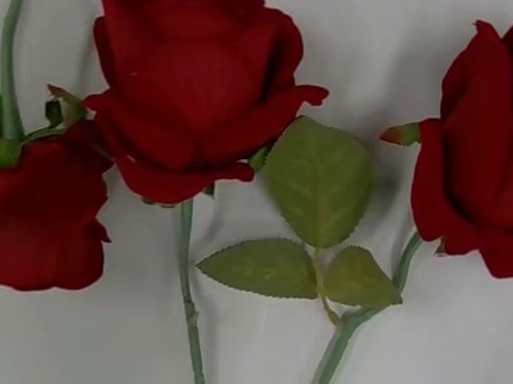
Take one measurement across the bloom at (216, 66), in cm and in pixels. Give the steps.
Actual span: about 7.9 cm
Opposite edges: (96, 122), (297, 29)
Span in pixels = sqrt((297 - 96)^2 + (122 - 29)^2) = 221 px
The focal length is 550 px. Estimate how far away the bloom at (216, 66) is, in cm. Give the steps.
Depth = focal length * actual span / span in pixels = 550 * 7.9 / 221 = 19.7 cm
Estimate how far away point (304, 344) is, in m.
0.276
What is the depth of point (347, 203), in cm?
22.7
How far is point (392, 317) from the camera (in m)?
0.259
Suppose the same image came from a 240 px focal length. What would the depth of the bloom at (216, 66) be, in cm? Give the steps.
Depth = focal length * actual span / span in pixels = 240 * 7.9 / 221 = 8.6 cm
